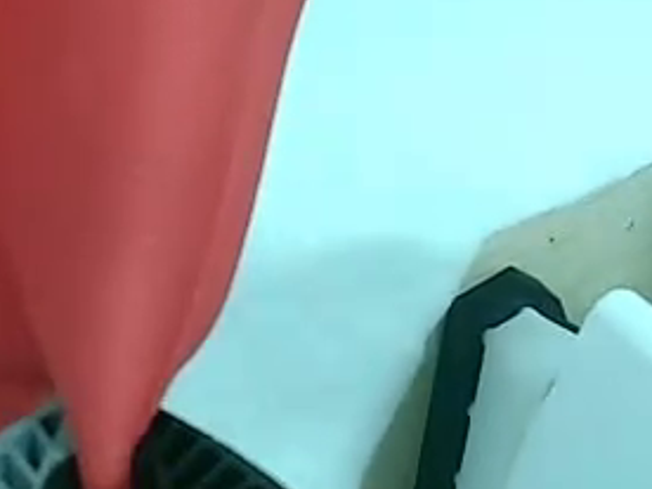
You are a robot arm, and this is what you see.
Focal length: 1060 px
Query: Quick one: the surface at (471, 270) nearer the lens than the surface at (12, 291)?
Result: Nope.
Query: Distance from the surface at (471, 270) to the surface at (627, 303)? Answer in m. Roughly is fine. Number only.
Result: 0.03
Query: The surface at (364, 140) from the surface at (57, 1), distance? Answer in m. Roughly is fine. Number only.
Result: 0.06
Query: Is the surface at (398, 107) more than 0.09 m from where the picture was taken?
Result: Yep.
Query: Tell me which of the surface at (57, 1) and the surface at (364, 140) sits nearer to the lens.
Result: surface at (57, 1)
